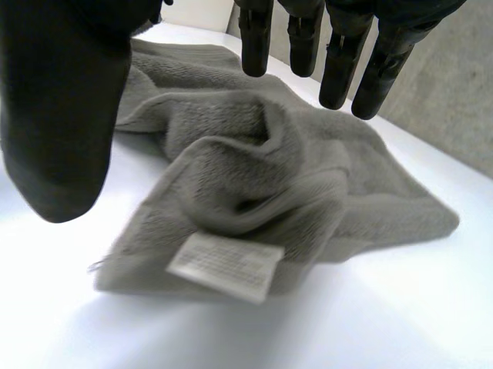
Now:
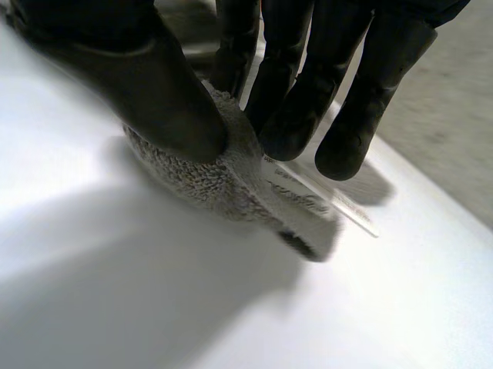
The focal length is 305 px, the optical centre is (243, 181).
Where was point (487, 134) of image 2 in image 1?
out of view
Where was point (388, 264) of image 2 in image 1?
[469, 305]
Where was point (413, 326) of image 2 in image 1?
out of view
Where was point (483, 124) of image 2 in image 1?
out of view
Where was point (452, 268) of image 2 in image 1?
out of view
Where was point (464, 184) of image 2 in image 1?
out of view
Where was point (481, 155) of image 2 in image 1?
out of view
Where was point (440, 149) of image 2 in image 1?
out of view
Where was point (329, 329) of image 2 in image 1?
out of view
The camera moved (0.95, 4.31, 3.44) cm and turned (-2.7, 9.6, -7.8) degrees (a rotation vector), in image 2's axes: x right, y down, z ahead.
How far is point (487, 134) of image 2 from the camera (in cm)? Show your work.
Match in image 1: out of view, so can't triangulate
Estimated depth ~ 56.1 cm
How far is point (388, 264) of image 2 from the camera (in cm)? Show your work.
Match in image 1: (469, 305)
Lens distortion: small
Corrected for the turn = (469, 305) rotated by (2.7, -9.6, 7.8) degrees = (380, 301)
Shift in y = 301 - 264 = 37 px
Pixels from centre = 301 - 181 = 120 px
Depth = (focal length * move down - pixels from centre * move ahead) / shift = (305 * 4.31 - 120 * 3.44) / 37 = (1314.55 - 412.8) / 37 = 901.75 / 37 = 24.4 cm
